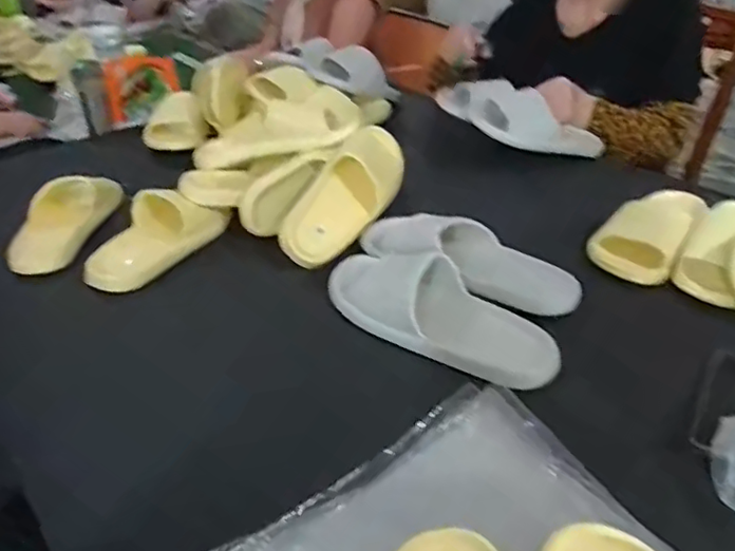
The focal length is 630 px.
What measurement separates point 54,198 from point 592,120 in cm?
91.5

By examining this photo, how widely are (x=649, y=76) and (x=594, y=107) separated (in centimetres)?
47.9

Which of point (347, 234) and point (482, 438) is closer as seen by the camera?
point (482, 438)

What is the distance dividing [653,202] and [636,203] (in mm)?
23

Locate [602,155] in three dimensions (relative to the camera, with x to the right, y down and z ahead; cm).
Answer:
(42.3, -21.6, 112.7)

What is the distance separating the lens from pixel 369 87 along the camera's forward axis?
1267 millimetres

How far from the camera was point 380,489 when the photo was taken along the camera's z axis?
1.706 ft

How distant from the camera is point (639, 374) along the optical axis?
2.299 feet

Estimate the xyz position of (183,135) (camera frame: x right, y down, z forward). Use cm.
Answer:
(-34.5, -26.2, 117.3)

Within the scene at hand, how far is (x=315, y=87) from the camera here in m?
1.209

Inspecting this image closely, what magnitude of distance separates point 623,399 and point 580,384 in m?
0.047

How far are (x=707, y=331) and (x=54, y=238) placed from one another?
85.4 cm

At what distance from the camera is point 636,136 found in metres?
1.143

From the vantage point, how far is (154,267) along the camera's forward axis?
83.1 centimetres

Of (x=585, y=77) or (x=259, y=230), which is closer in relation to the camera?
(x=259, y=230)

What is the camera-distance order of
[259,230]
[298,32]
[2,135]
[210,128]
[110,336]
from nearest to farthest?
[110,336], [259,230], [210,128], [2,135], [298,32]

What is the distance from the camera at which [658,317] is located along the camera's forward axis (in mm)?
730

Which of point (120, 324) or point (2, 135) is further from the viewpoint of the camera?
point (2, 135)

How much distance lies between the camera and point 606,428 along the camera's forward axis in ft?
2.257

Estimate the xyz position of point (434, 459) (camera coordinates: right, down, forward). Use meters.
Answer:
(0.057, 0.155, 0.529)

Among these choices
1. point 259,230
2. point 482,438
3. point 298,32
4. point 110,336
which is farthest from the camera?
point 298,32

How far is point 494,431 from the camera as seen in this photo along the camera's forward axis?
0.532 m

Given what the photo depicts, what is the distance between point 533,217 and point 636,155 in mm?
437
